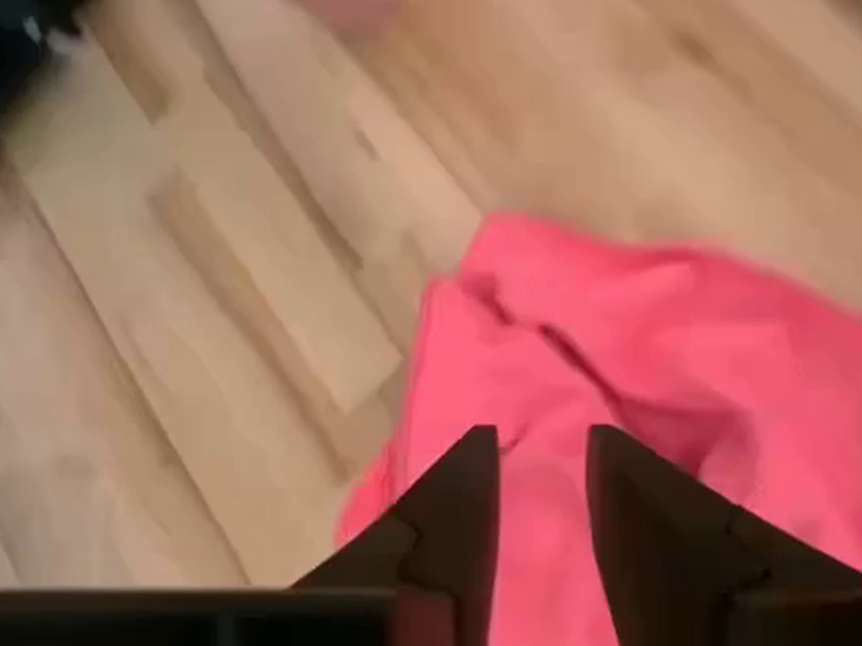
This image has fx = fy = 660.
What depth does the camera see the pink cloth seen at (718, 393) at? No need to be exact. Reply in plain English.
That's 24 cm.

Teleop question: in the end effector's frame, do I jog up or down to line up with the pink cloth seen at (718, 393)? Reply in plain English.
Shift down.

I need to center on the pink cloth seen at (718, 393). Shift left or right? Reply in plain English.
My answer: right.

